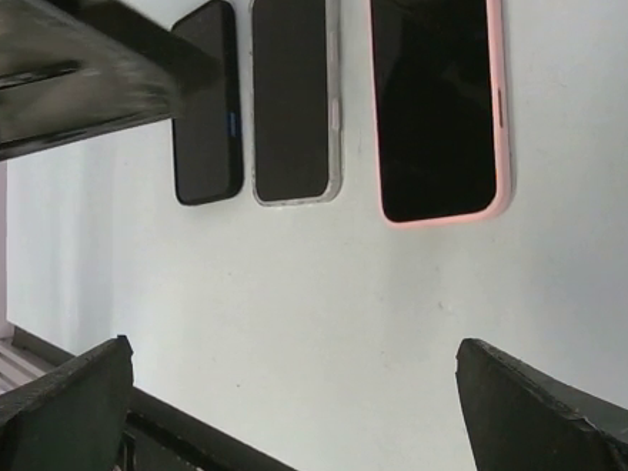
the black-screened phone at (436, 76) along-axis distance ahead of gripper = 7.5 inches
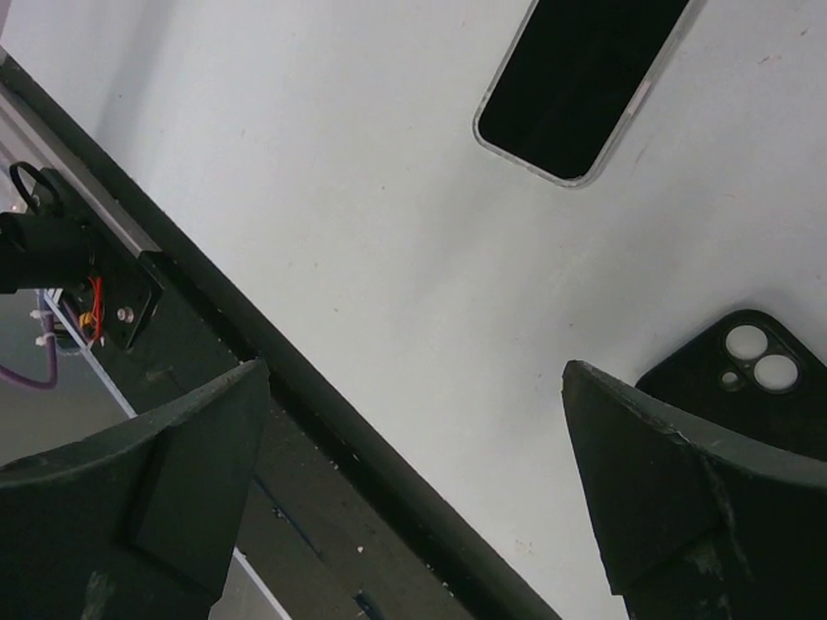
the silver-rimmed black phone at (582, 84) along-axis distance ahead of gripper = 6.7 inches
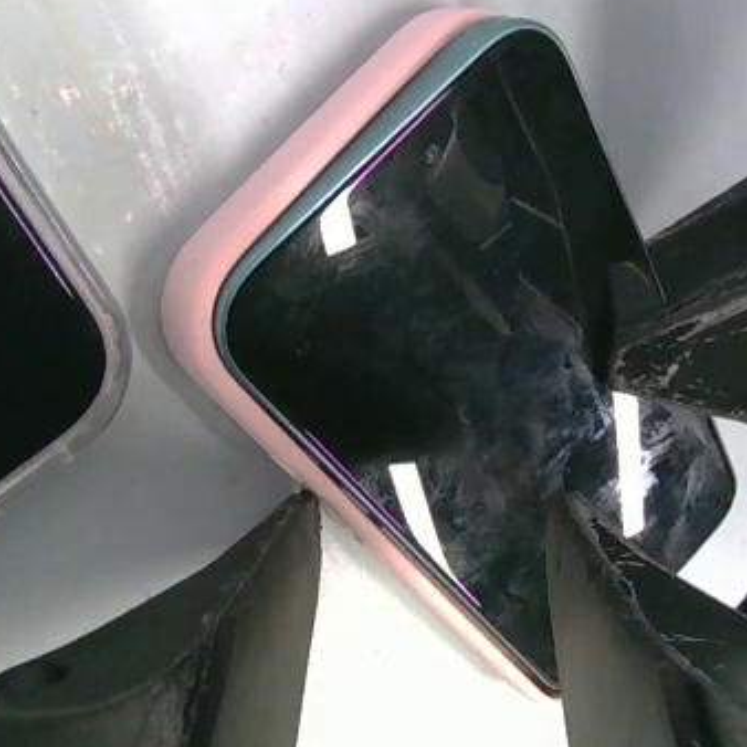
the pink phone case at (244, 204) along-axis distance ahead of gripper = 0.8 inches
